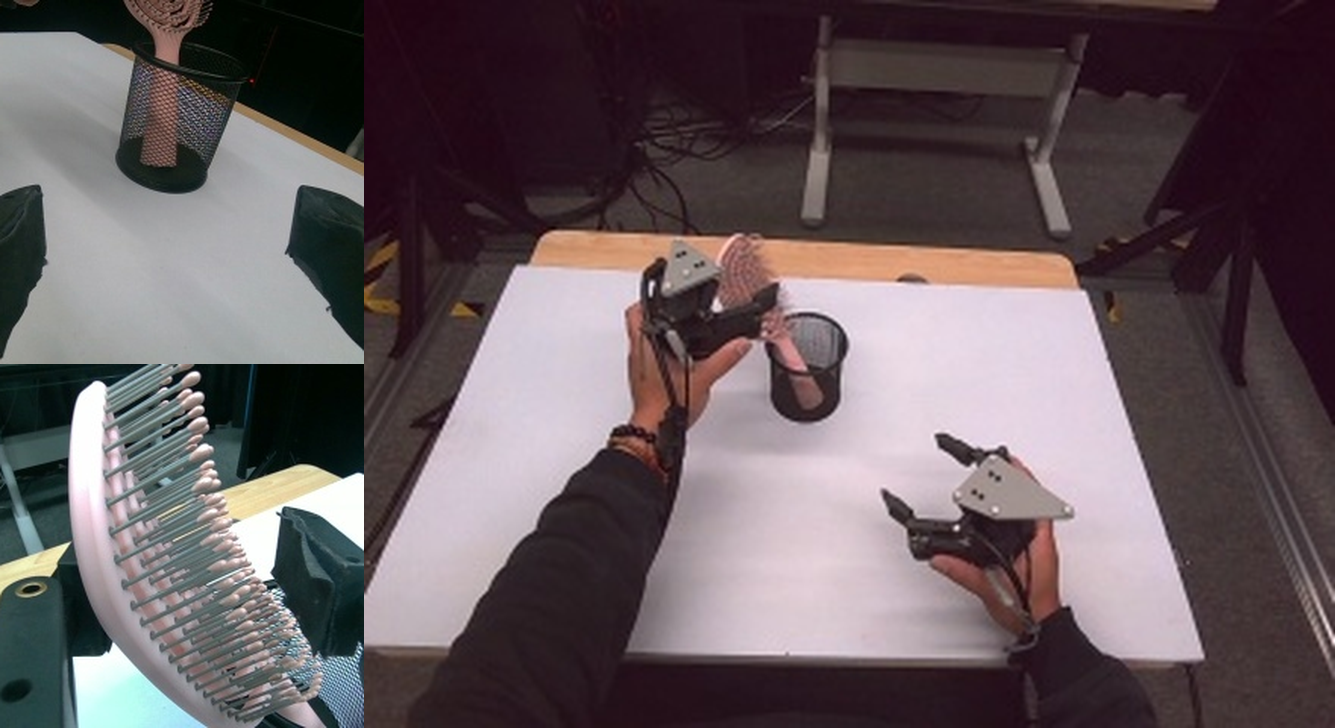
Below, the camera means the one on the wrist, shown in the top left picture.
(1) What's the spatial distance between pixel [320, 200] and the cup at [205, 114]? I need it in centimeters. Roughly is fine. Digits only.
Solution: 16
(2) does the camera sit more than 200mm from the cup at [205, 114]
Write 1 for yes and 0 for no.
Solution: 1
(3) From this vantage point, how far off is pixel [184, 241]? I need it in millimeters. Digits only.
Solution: 225
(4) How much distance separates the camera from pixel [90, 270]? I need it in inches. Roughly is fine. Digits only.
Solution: 7
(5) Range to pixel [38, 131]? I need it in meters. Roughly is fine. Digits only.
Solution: 0.29
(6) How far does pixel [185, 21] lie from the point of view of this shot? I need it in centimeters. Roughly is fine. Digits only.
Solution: 26
